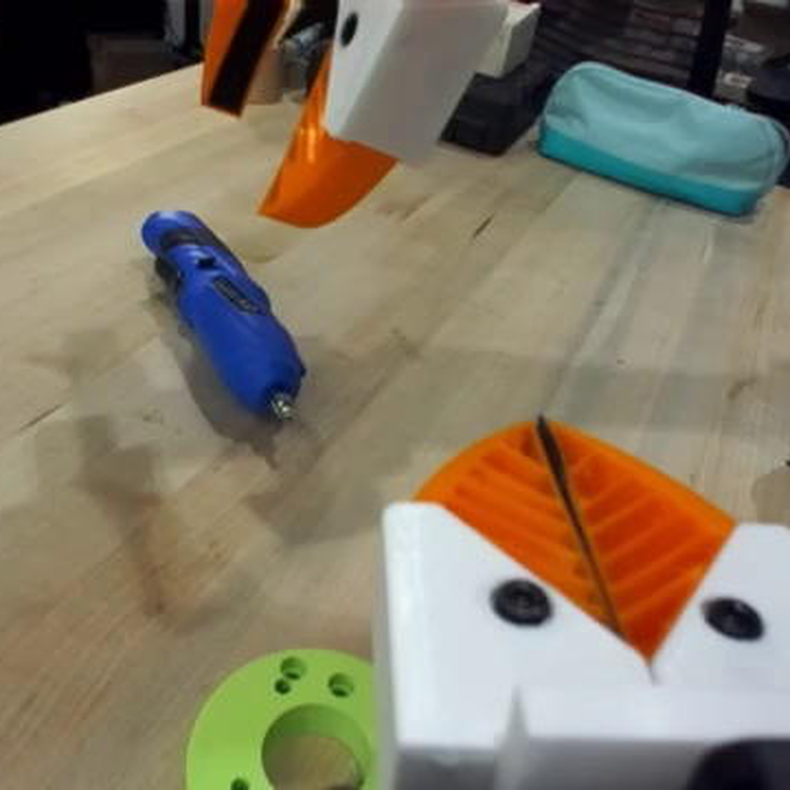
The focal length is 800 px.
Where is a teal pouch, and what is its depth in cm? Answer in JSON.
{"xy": [663, 132], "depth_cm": 77.9}
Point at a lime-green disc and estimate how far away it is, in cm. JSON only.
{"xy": [277, 725], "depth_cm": 29.3}
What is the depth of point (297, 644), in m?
0.338
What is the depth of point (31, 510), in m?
0.377
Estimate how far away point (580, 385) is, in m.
0.518
